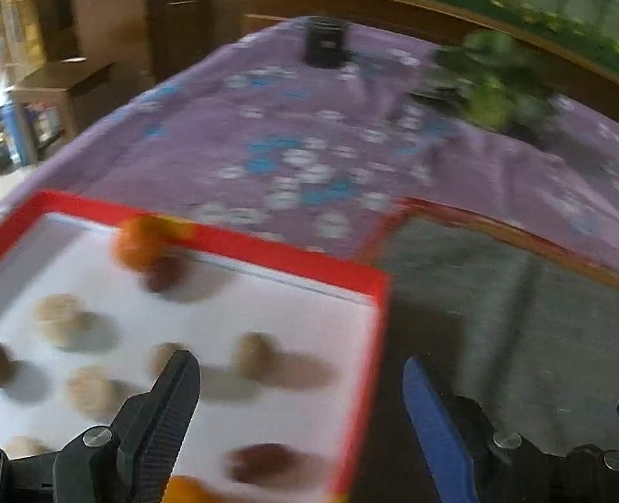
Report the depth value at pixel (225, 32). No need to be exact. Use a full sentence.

The camera sees pixel (225, 32) at a depth of 135 centimeters.

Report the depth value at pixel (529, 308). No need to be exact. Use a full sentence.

The camera sees pixel (529, 308) at a depth of 25 centimeters.

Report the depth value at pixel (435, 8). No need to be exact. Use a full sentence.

The camera sees pixel (435, 8) at a depth of 107 centimeters.

